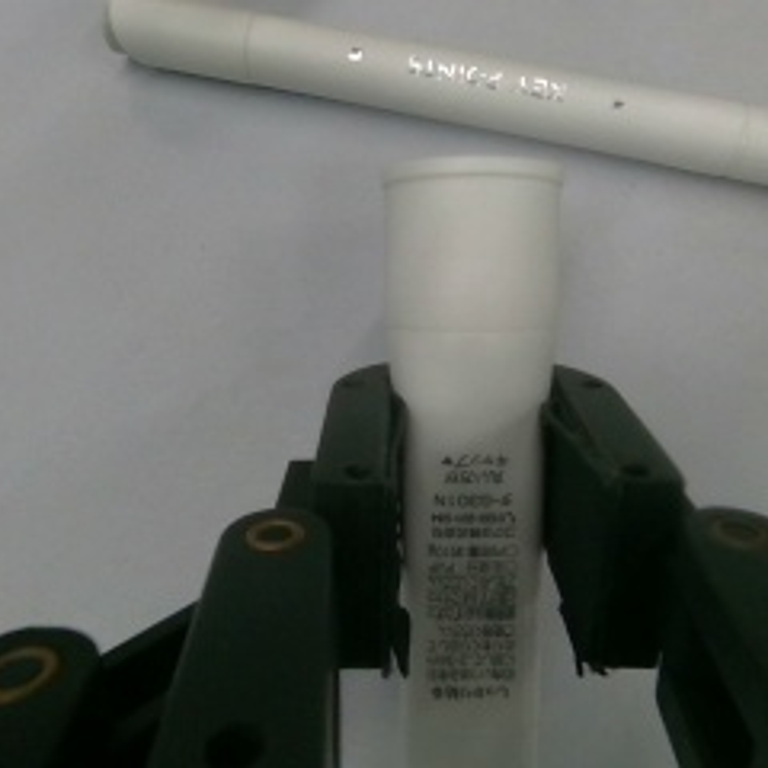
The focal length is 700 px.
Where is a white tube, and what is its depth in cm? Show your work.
Position in the image: (728, 139)
Opposite edges: (497, 130), (510, 61)
Apparent span = √((510 - 497)² + (130 - 61)²) = 70 px
Physical span ≈ 1.2 cm
Depth = focal length · physical span / apparent span = 700 · 1.2 / 70 = 12.0 cm
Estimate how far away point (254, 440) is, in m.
0.128
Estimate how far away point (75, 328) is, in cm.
13.1
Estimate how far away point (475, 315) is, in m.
0.080
